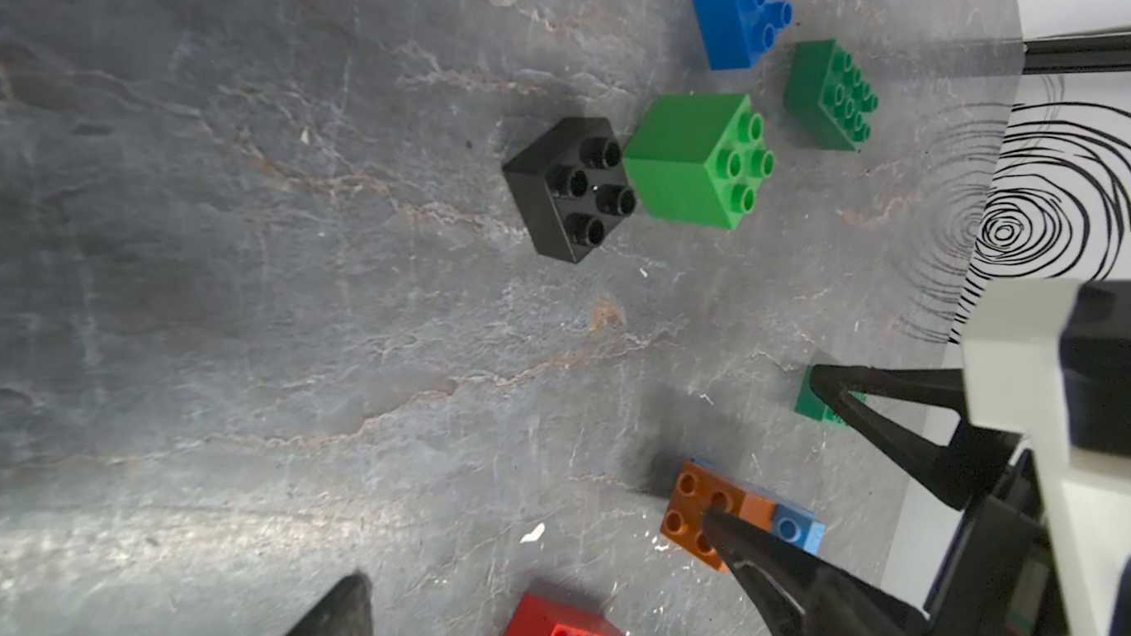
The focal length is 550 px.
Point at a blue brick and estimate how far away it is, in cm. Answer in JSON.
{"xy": [741, 7], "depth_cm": 20.9}
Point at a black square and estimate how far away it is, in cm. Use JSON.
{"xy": [570, 186], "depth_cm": 16.3}
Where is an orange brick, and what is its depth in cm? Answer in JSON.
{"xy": [702, 489], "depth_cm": 24.8}
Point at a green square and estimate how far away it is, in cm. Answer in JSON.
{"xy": [698, 159], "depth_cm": 18.2}
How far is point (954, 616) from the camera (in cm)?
15.7
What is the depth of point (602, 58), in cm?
19.0
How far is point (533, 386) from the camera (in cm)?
19.6
